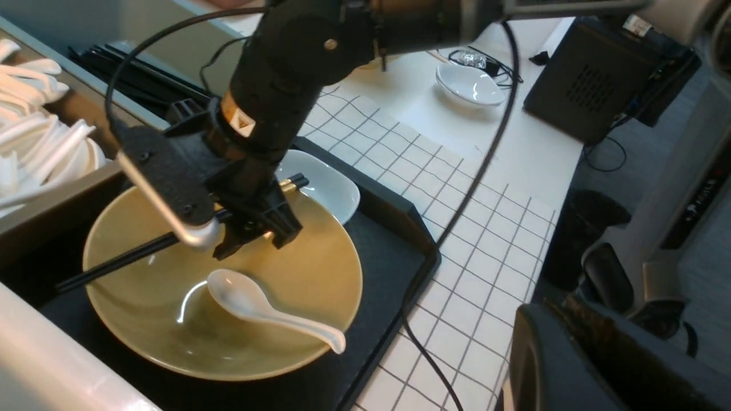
how far away is point x=4, y=381 from the camera in this shot
[cm] Roughly is fine. -> 28
how far away is point x=305, y=291 from the camera in this shot
[cm] Roughly is fine. -> 48
how far away is point x=405, y=200 from the camera in this shot
[cm] Roughly is fine. -> 63
how far away is point x=31, y=375 from the camera in this shot
[cm] Roughly is fine. -> 27
how far away is point x=173, y=81 from the camera in this shot
[cm] Roughly is fine. -> 69
how far away is point x=339, y=175 from the camera in this shot
[cm] Roughly is fine. -> 63
In this photo, does point x=441, y=28 lie less than 59 cm from the point the shot was taken from? Yes or no? -> yes
